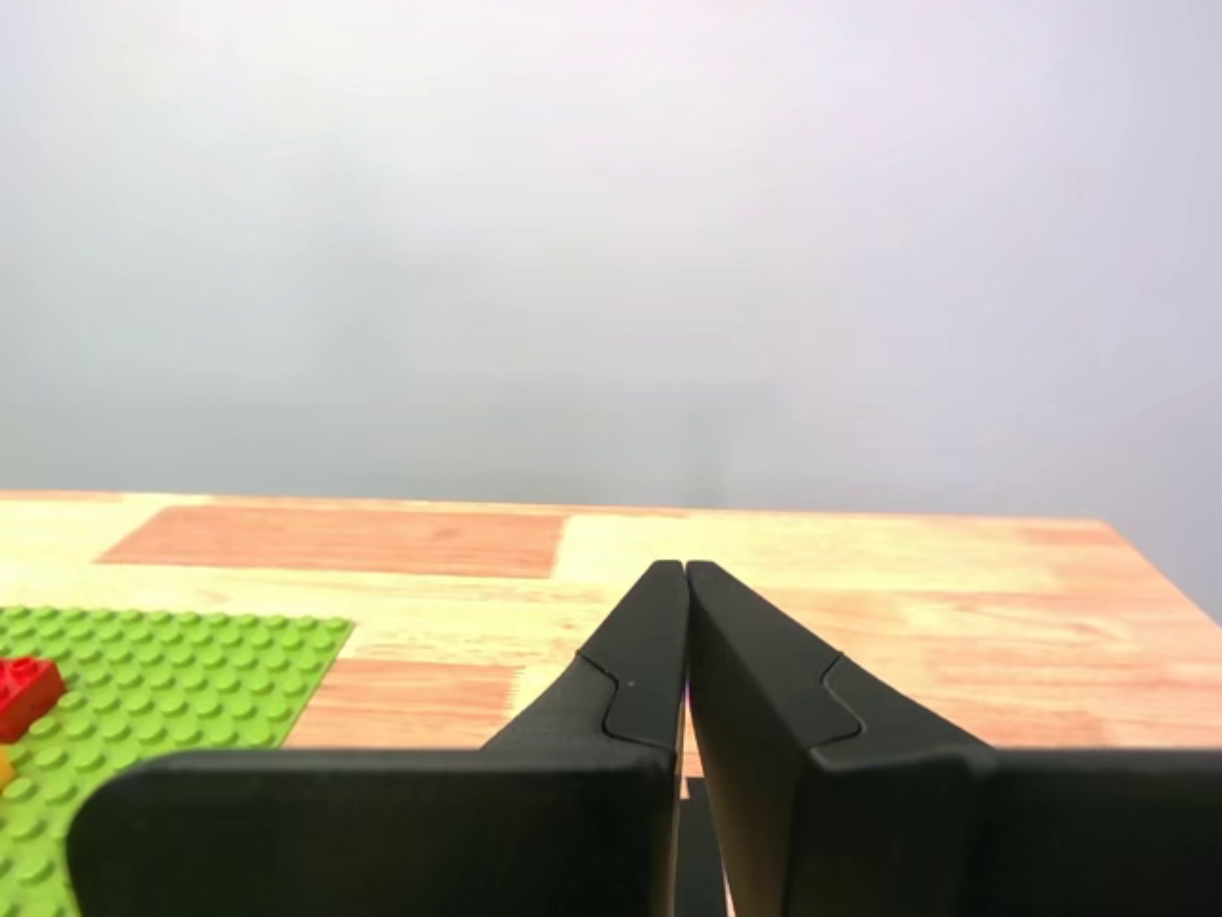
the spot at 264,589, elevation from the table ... 0.000 metres
